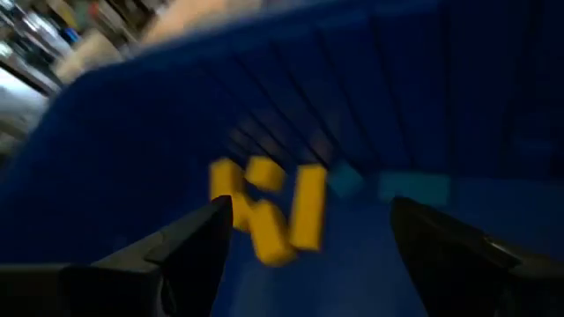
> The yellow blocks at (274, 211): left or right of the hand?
left
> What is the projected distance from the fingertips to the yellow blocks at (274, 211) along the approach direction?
roughly 18.4 cm
